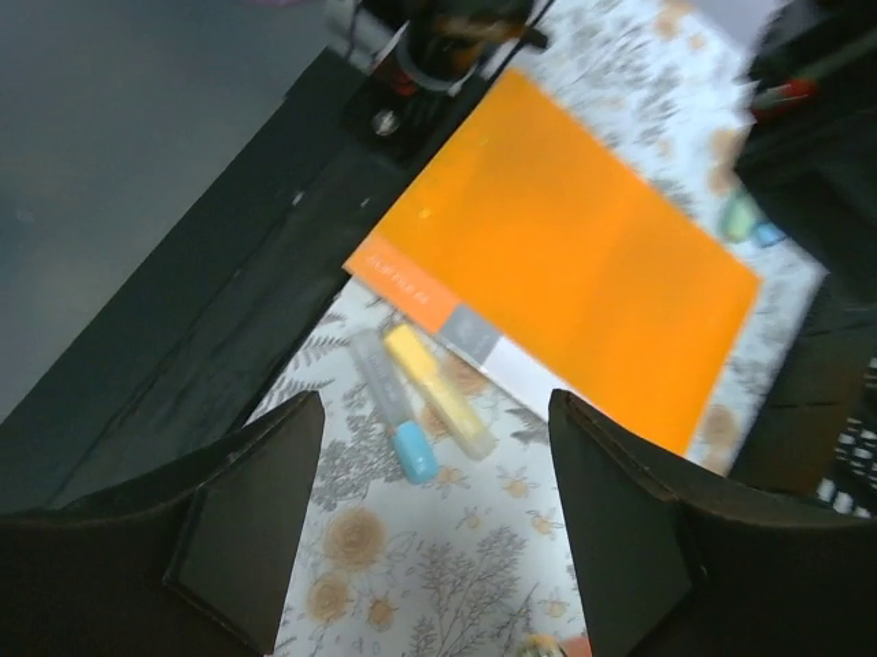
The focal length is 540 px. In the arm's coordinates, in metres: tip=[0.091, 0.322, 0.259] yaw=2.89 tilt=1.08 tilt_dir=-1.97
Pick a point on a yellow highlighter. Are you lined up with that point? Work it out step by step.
Yellow highlighter: pixel (409, 352)
Going straight down, the gripper lands at: (345, 422)
Gap right in the picture ≈ 0.042 m
Gap up in the picture ≈ 0.051 m
Picture right, in the arm's axes = (cos(yaw), sin(yaw)) = (cos(2.89), sin(2.89)) = (-0.969, 0.249)
Picture up, in the arm's axes = (-sin(yaw), cos(yaw)) = (-0.249, -0.969)
Move = gap right × picture right + gap up × picture up = 0.042 × (-0.969, 0.249) + 0.051 × (-0.249, -0.969) = (-0.053, -0.039) m
New position = tip + move = (0.091, 0.322) + (-0.053, -0.039) = (0.038, 0.283) m
Distance to move = √((-0.053)² + (-0.039)²) = 0.066 m
Lined up (within 0.02 m)? 0.066 ≥ 0.02, so no
